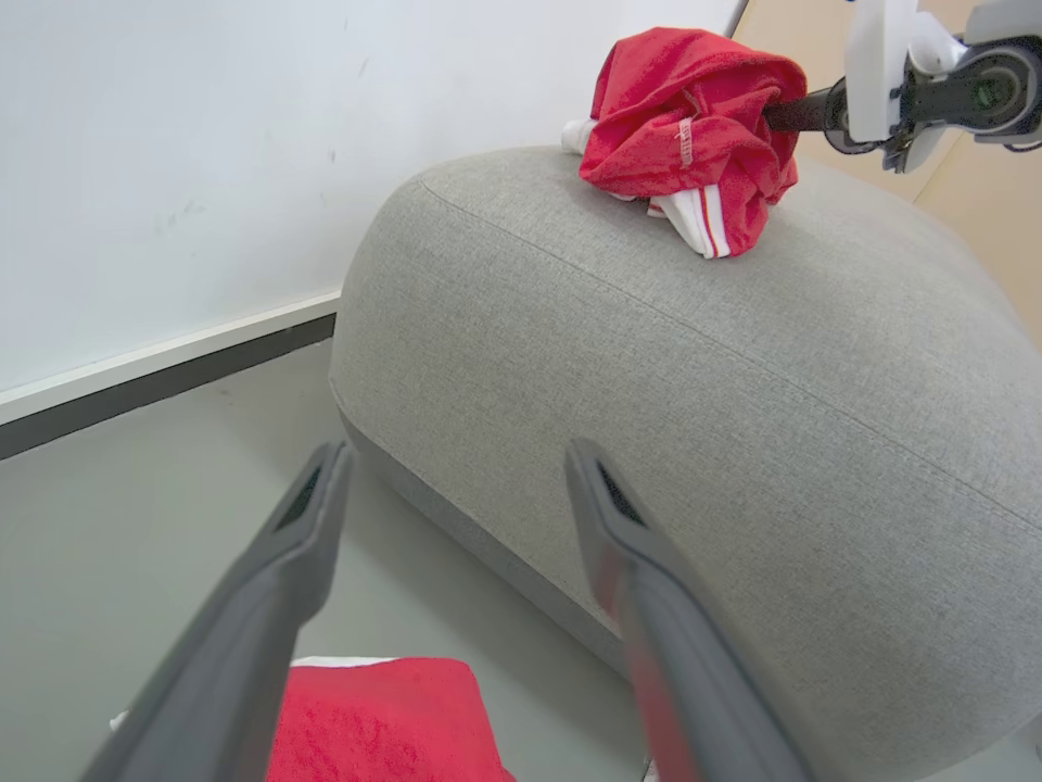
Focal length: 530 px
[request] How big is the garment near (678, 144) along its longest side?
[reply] 16.7 cm
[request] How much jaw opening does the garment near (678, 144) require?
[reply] 10.8 cm
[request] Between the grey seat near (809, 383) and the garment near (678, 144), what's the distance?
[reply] 16.6 cm
